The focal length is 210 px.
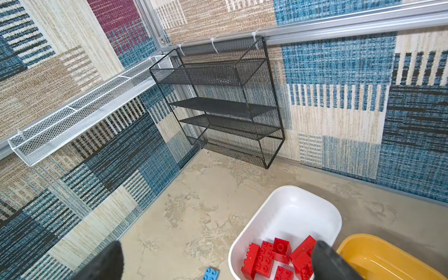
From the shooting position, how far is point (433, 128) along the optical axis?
1.378ft

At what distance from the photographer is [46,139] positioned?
49.3cm

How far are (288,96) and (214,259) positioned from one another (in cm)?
44.3

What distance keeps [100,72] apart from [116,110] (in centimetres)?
11.6

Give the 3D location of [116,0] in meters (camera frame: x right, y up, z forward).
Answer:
(-0.317, 0.387, 0.602)

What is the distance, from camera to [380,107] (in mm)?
452

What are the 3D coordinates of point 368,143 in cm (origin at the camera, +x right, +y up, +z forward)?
(34.9, -0.8, 51.7)

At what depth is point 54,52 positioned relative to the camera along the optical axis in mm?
514

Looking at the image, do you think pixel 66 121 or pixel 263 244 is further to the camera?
pixel 66 121

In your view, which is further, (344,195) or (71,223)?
(71,223)

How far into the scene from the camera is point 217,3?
20.29 inches

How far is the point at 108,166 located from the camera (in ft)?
2.19

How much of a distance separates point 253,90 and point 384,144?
341mm

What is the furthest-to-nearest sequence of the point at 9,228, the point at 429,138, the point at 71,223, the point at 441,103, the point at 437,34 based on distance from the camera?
the point at 71,223, the point at 9,228, the point at 429,138, the point at 441,103, the point at 437,34

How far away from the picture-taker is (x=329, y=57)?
1.479 ft

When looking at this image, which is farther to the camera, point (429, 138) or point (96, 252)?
point (96, 252)

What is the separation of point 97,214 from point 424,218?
86.4 centimetres

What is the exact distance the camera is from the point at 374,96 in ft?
1.47

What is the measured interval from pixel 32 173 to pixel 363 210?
2.723 ft

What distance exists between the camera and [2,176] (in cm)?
48.3

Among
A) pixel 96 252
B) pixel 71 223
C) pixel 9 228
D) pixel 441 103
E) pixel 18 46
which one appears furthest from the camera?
pixel 96 252

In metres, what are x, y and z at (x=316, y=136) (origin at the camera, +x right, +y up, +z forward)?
(0.260, 0.008, 0.595)

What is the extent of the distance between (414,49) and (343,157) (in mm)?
289
